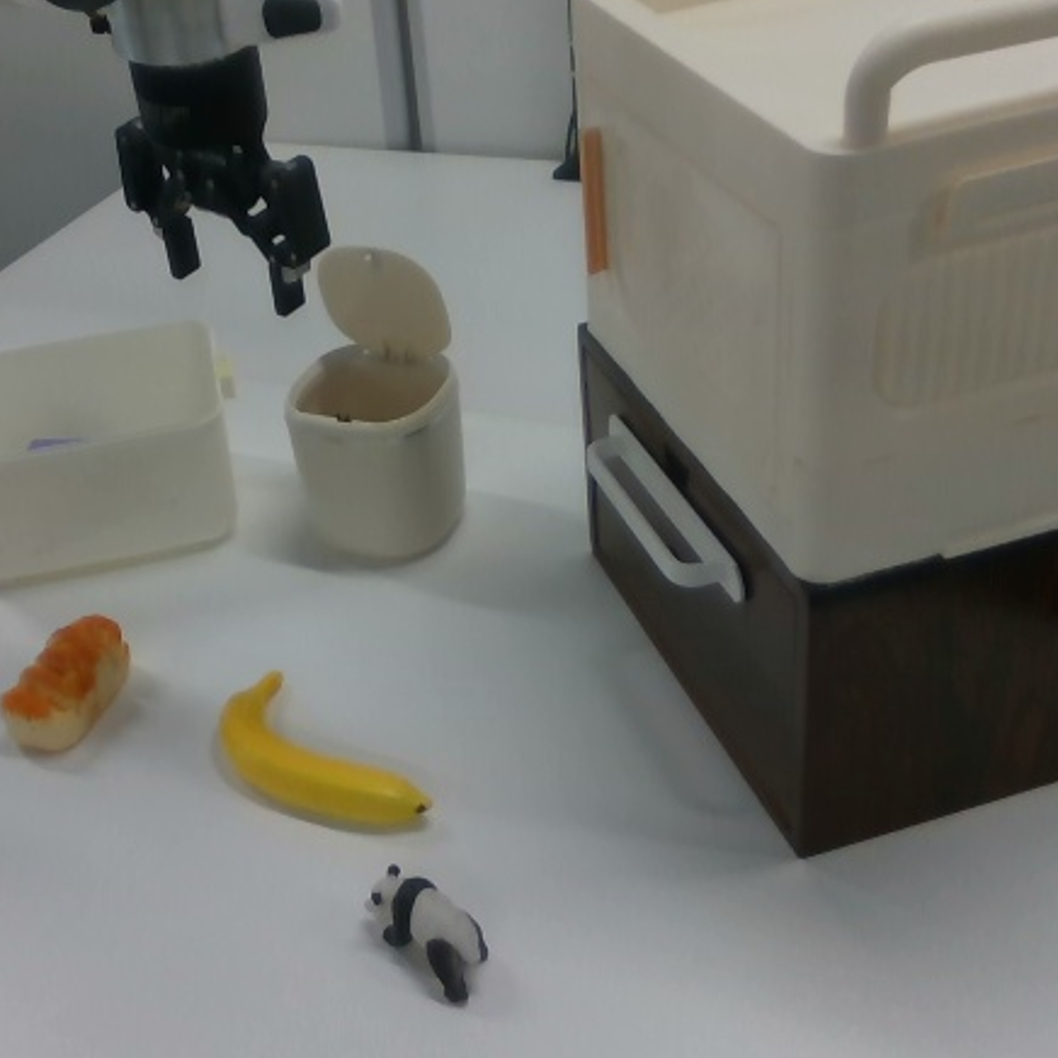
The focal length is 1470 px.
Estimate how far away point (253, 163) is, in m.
0.862
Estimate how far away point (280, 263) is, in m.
0.882
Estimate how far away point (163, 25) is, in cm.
79.1
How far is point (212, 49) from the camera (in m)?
0.803
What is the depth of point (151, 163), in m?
0.929
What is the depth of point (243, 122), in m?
0.843
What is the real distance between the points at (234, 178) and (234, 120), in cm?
4.0
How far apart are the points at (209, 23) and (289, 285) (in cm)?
16.8
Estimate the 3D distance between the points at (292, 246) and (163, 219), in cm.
11.0
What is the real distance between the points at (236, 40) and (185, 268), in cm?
19.4
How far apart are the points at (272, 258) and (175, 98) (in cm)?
11.2
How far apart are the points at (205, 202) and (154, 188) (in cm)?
6.7
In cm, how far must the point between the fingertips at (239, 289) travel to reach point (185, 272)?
4.4
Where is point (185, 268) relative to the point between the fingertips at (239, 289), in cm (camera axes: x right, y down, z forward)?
-3.6, -1.7, 1.8
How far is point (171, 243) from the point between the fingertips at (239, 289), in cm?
5.3
